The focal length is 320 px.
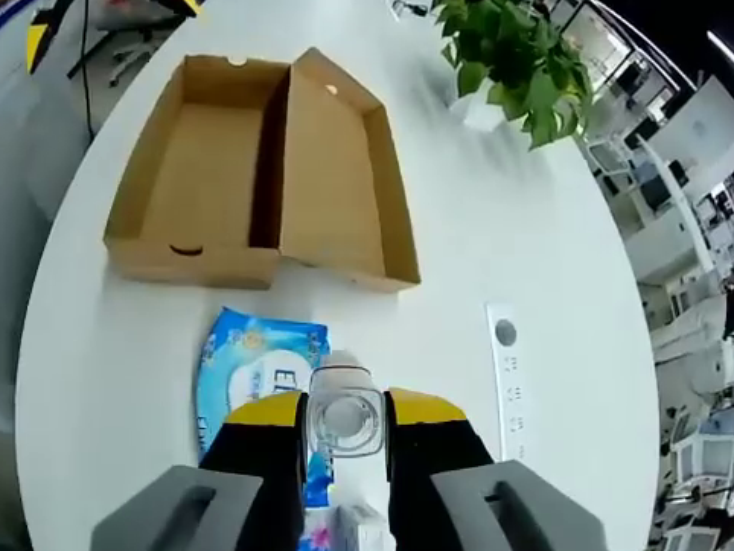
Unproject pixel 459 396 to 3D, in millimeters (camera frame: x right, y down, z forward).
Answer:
(109, 143, 348)

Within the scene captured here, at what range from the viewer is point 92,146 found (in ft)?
0.970

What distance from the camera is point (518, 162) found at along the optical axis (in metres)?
0.613

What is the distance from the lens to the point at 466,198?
0.491 m

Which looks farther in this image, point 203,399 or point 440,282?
point 440,282

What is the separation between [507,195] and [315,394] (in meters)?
0.546

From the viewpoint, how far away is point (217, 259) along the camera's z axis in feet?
0.795

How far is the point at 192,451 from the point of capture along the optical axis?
232mm

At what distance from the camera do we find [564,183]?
0.666 metres

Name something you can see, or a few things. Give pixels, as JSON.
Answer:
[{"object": "small clear bottle", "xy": [346, 417]}]

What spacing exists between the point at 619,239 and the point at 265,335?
0.906 m

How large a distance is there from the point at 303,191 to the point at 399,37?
735 mm

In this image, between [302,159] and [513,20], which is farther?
[513,20]

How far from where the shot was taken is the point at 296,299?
0.329 metres

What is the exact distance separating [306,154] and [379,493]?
14.28 inches

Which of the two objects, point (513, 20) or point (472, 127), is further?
point (472, 127)

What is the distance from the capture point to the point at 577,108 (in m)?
0.445

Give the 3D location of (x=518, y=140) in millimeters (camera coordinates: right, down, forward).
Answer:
(368, -313, 659)
